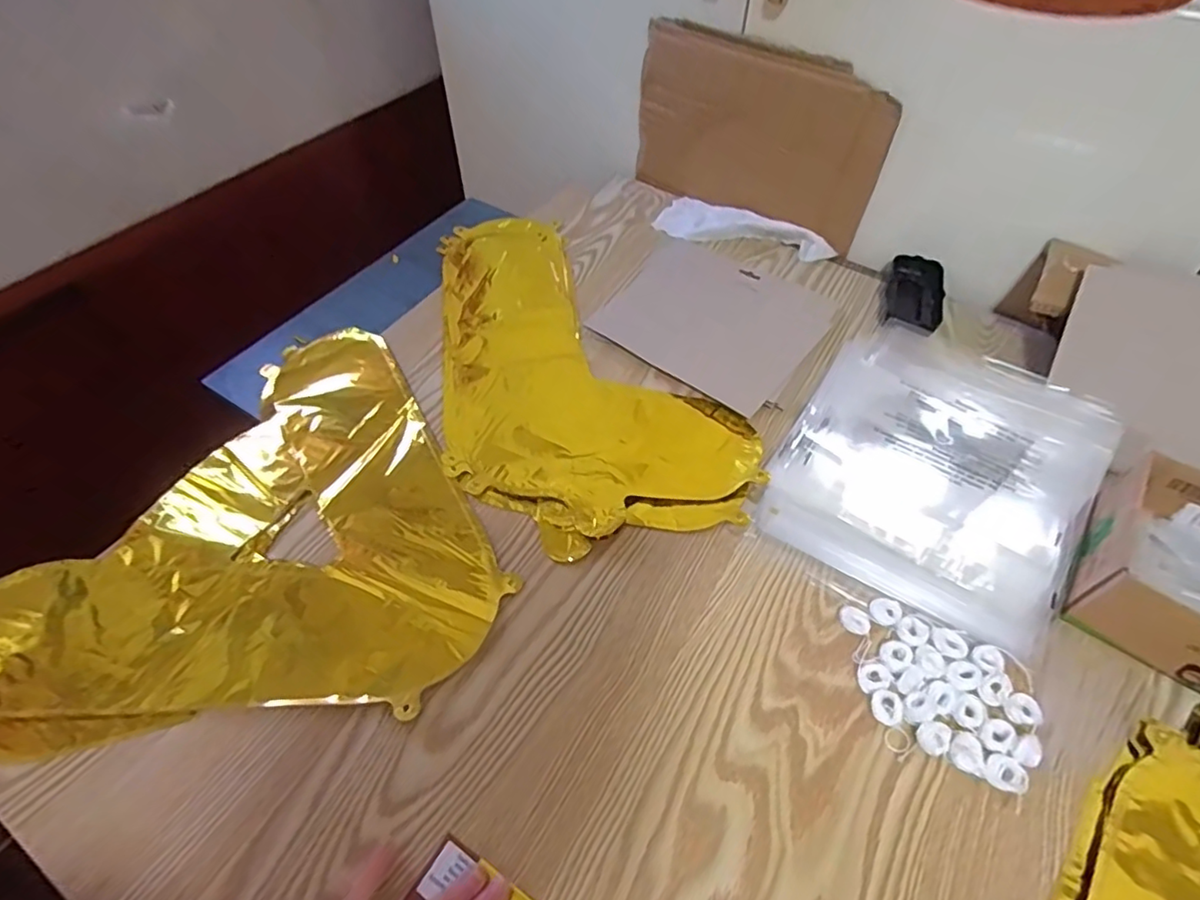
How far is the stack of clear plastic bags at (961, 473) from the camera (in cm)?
50.0
